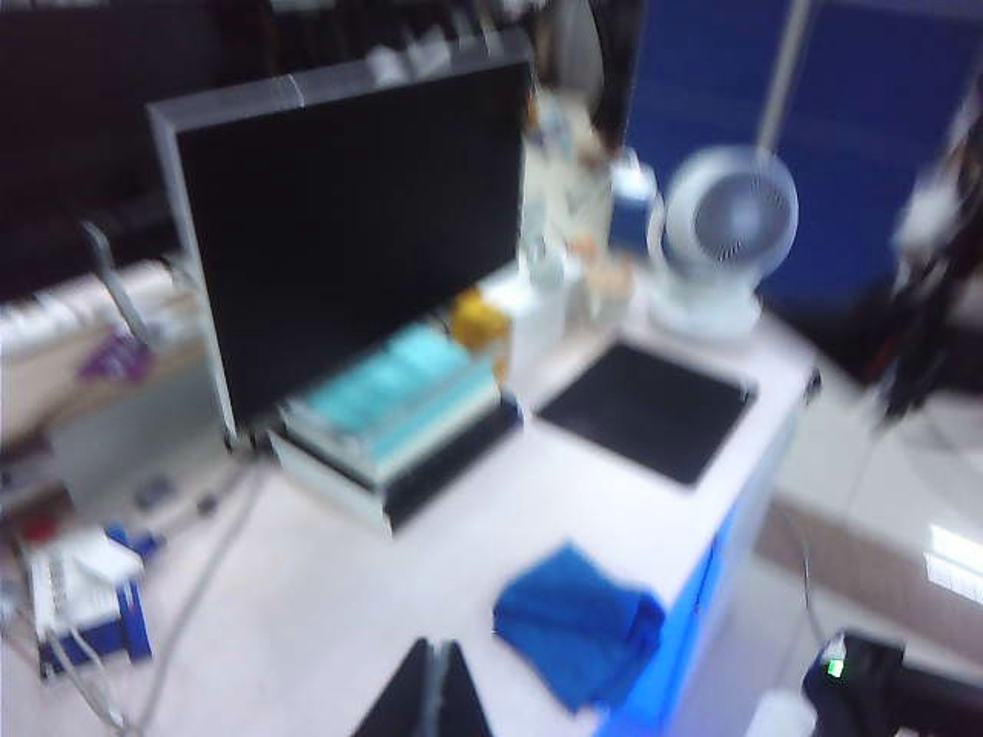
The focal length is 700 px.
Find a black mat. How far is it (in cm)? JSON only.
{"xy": [645, 409], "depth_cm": 112.4}
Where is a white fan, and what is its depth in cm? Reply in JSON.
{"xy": [722, 232], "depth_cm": 107.6}
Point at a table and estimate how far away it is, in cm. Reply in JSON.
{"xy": [337, 613], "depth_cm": 77.4}
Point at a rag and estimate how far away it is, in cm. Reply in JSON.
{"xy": [578, 622], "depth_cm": 75.7}
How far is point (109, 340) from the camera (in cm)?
91.4
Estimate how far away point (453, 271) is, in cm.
96.3
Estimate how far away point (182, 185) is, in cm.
58.7
